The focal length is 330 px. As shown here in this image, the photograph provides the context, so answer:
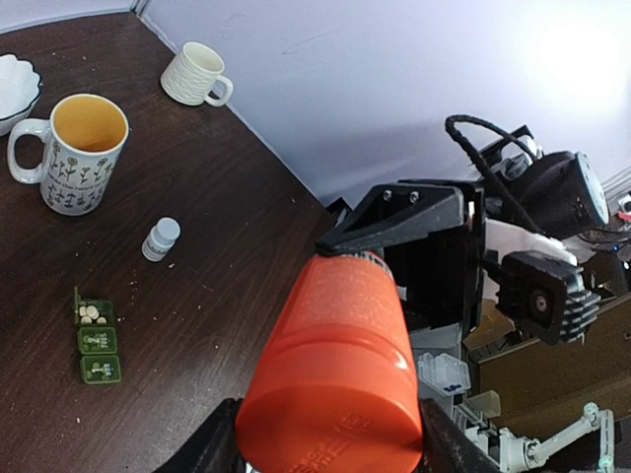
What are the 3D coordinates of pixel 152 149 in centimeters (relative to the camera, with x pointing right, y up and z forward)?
(-26.6, 15.0, 45.2)

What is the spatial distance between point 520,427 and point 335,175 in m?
2.40

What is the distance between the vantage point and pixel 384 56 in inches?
22.22

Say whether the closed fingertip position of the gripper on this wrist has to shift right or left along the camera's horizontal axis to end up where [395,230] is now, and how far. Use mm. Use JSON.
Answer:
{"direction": "right", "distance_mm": 34}

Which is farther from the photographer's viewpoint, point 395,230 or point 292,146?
point 292,146

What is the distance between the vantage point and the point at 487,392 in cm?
227.7

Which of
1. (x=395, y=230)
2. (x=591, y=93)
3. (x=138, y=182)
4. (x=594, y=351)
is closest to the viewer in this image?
(x=395, y=230)

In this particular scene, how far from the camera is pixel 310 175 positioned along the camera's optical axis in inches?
29.77

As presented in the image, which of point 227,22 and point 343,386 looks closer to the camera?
point 343,386

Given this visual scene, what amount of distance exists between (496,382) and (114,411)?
2952 mm

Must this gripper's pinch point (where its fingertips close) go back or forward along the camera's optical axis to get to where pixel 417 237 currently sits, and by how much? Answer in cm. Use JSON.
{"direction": "forward", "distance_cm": 7.4}

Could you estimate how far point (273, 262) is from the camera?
532 mm

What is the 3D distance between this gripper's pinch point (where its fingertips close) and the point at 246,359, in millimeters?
349

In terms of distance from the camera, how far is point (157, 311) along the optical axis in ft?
1.16

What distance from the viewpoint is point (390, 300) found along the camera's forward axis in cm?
12.7

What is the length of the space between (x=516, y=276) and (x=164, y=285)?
1.231 feet

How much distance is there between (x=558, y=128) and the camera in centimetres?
53.0

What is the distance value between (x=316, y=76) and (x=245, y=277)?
0.43 m

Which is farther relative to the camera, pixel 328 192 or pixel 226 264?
pixel 328 192

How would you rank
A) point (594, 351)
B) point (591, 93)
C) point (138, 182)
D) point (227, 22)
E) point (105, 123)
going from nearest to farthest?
1. point (105, 123)
2. point (138, 182)
3. point (591, 93)
4. point (227, 22)
5. point (594, 351)

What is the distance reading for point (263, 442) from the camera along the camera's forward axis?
76 millimetres

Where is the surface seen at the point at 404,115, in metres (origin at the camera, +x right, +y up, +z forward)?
(0.161, 0.263, 0.620)

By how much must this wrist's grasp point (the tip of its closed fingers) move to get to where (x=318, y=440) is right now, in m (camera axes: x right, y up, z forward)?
(-0.002, 0.004, -0.019)

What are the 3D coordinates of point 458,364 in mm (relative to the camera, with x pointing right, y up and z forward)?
(305, -266, 679)

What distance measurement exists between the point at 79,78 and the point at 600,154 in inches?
39.32

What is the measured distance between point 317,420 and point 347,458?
0.02 meters

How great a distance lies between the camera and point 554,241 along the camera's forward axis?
6.15 inches
